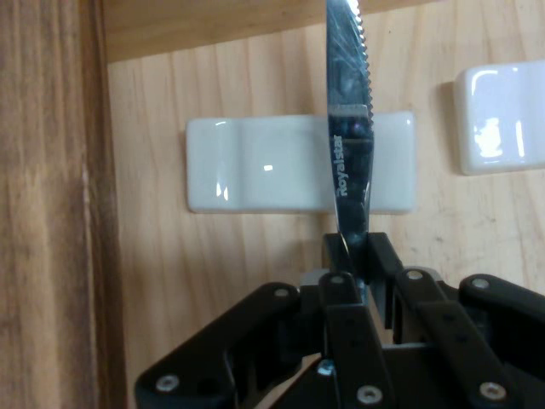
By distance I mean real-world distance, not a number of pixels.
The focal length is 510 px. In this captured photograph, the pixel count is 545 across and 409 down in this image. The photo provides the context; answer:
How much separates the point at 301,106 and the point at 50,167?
0.131m

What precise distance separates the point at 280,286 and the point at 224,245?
104 millimetres

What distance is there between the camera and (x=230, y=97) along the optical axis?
0.839 ft

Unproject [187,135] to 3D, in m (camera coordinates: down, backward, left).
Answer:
(-0.032, -0.239, 0.039)

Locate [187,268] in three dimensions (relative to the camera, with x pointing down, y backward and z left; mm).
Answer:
(32, -250, 41)

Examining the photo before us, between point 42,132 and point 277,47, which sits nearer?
point 42,132

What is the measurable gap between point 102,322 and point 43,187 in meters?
0.043

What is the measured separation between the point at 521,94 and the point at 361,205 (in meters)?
0.087

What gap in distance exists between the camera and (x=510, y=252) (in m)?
0.226

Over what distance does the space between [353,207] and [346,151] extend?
2.1 cm

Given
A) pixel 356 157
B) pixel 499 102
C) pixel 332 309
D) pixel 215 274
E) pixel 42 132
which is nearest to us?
pixel 332 309

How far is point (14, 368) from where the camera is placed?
14.5cm

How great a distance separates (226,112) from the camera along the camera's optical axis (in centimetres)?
25.5

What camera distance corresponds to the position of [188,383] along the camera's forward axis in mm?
105

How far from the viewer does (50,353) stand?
143mm

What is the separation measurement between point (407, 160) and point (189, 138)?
0.098 meters

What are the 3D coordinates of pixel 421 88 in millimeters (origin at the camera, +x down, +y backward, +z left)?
(-54, -242, -69)

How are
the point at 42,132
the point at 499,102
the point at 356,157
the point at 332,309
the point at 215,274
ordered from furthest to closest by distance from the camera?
the point at 215,274, the point at 499,102, the point at 356,157, the point at 42,132, the point at 332,309

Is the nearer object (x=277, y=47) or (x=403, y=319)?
(x=403, y=319)

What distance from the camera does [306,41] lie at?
252 millimetres

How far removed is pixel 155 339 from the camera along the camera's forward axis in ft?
0.819

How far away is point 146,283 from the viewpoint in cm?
25.3

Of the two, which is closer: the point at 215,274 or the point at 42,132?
the point at 42,132
